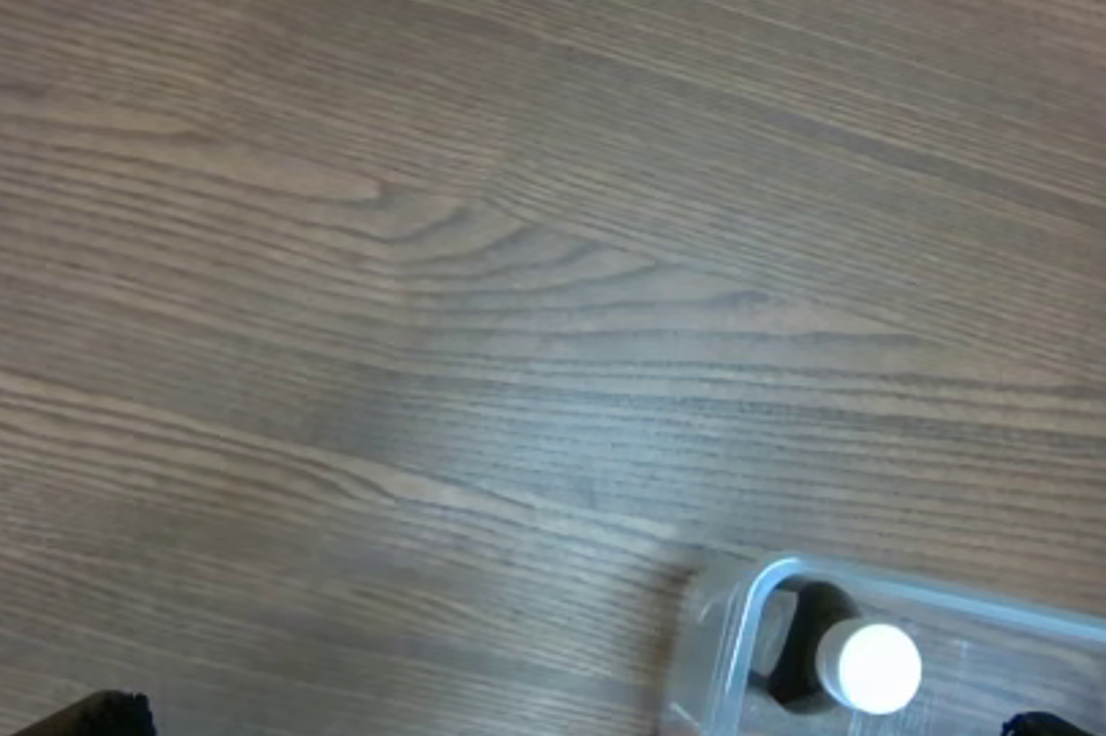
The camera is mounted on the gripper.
* **the white cap at (868,650) width, estimated:** 34 mm
* **the white cap at (868,650) depth estimate:** 294 mm
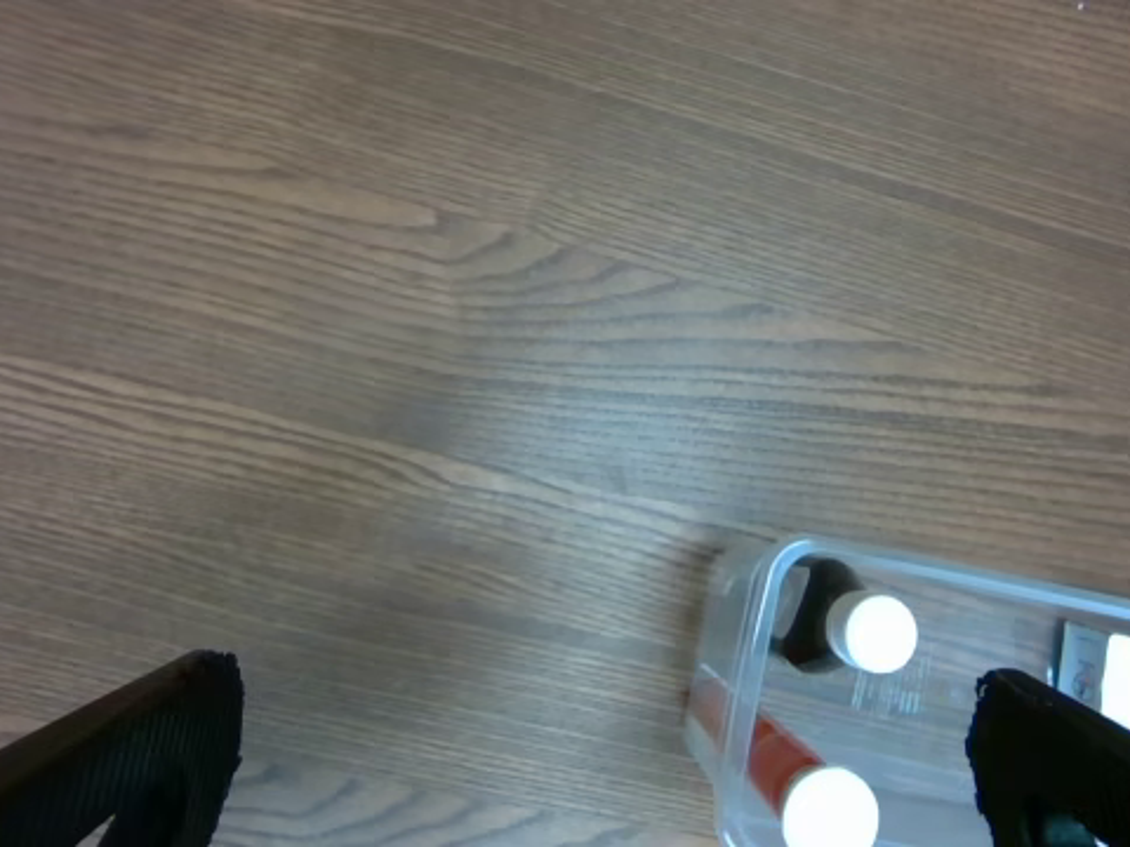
* **the container depth estimate:** 411 mm
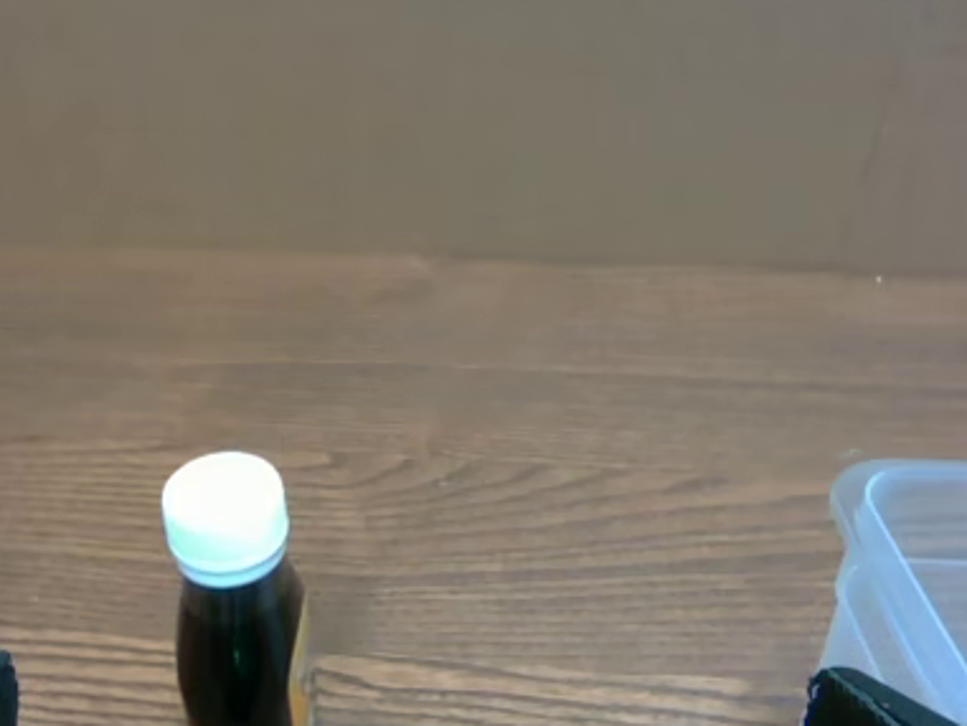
* **the white cap at (227,519) depth estimate:** 195 mm
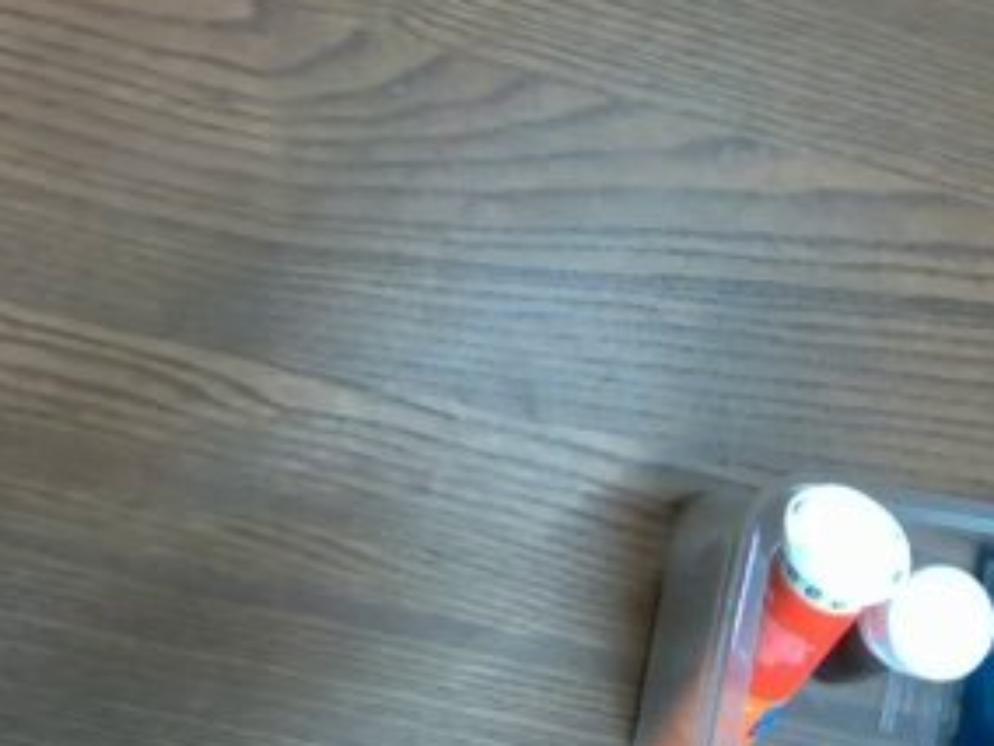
* **the white cap at (925,632) depth estimate:** 294 mm
